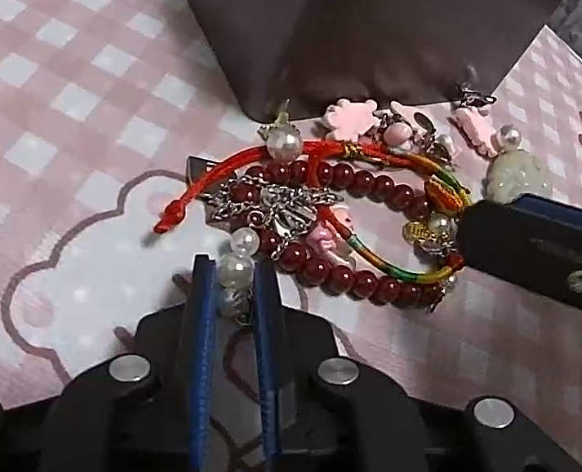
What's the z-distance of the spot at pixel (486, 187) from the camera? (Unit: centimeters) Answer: 19.5 cm
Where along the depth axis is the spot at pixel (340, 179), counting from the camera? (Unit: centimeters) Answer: 16.0 cm
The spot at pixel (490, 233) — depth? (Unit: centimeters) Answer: 12.3 cm
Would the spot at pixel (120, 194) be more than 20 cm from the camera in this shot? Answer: No
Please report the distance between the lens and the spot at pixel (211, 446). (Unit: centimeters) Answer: 10.9 cm
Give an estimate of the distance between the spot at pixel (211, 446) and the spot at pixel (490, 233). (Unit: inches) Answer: 3.4 in
